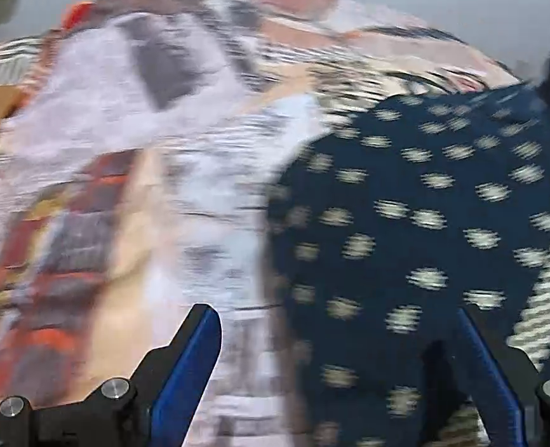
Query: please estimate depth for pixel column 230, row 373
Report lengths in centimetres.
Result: 25 cm
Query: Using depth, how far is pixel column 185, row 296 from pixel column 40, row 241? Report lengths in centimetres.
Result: 13 cm
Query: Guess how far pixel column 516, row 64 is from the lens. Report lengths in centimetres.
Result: 141 cm
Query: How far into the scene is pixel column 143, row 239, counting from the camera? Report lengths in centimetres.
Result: 29 cm
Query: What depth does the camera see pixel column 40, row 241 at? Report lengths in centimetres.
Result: 27 cm
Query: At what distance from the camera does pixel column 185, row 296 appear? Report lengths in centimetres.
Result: 28 cm
